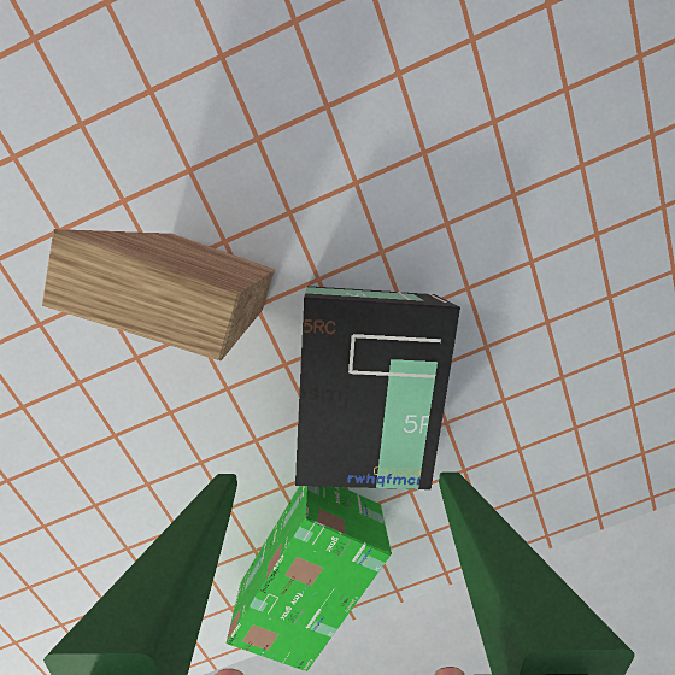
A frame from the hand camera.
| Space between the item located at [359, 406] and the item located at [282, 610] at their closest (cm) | 2 |
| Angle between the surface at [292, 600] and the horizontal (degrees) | 0 |
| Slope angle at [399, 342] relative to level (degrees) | 0 |
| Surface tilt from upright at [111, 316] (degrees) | 90 |
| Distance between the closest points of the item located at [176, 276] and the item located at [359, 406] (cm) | 2 |
